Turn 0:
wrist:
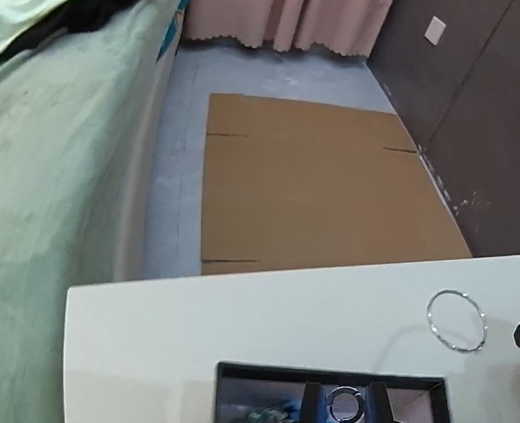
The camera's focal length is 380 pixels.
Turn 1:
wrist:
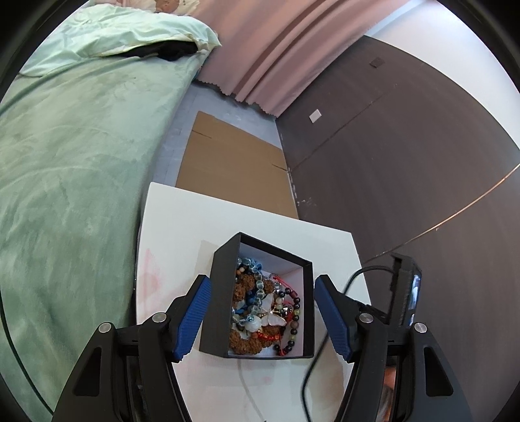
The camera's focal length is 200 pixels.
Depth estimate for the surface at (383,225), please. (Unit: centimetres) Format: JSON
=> {"result_cm": 70.6}
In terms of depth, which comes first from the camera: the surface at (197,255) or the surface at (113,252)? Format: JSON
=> {"result": "surface at (113,252)"}
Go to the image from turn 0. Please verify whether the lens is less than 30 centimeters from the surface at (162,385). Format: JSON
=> {"result": true}
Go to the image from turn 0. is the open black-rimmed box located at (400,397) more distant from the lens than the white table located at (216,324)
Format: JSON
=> {"result": false}
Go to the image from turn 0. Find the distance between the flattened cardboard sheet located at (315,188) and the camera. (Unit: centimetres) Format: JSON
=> {"result_cm": 96.9}
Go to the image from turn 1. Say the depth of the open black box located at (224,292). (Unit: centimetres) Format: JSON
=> {"result_cm": 16.4}
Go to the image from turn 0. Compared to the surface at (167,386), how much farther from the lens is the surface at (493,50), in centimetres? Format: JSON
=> {"result_cm": 64.5}
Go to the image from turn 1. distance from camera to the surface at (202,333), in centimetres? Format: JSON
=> {"result_cm": 16.8}
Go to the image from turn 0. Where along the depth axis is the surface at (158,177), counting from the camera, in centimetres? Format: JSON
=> {"result_cm": 93.6}
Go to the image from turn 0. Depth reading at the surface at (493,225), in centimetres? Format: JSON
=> {"result_cm": 81.9}
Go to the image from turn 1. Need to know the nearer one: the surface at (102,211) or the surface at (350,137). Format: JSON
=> {"result": "surface at (102,211)"}
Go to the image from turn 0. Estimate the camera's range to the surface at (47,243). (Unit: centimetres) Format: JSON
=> {"result_cm": 24.3}
